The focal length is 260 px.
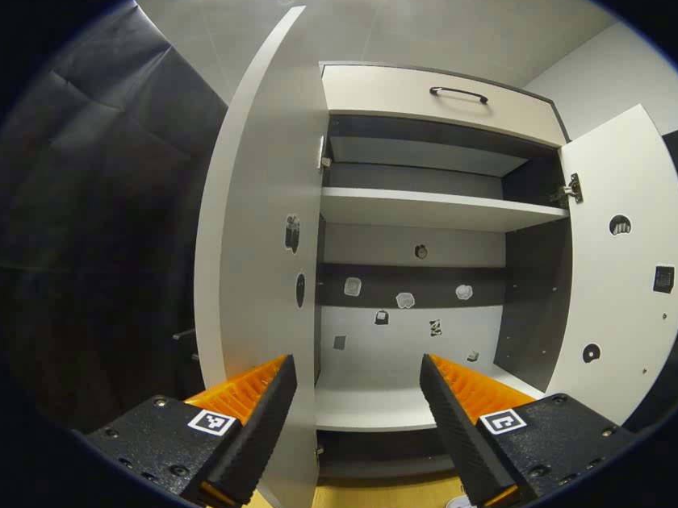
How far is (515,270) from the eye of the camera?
0.495 metres

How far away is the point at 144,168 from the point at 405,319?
833 mm

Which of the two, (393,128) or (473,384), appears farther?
(393,128)

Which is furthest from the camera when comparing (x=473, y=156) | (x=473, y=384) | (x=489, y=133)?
(x=473, y=156)

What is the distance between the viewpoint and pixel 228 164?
0.327ft

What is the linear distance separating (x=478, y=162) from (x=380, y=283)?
0.389 m

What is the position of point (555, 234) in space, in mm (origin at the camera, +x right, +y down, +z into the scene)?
(405, -39, 358)

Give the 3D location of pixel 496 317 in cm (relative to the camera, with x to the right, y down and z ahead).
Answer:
(37.8, 17.9, 52.5)

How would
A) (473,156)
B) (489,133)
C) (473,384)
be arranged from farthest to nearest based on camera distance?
(473,156), (489,133), (473,384)

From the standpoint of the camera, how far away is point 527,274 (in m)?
0.447

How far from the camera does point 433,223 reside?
0.511 m

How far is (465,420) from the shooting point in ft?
0.207

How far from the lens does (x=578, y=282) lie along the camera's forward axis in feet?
0.931

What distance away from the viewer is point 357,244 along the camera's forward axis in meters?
0.574

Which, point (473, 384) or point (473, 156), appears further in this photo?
point (473, 156)

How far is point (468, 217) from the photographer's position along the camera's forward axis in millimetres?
424

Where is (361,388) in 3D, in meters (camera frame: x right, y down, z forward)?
(0.042, 0.328, 0.485)

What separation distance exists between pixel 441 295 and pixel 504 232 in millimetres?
238

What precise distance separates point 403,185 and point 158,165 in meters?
0.705

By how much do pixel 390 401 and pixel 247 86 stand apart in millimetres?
571

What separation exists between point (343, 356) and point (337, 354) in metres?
0.015

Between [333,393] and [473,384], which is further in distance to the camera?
[333,393]

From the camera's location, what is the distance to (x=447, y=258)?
1.811 feet
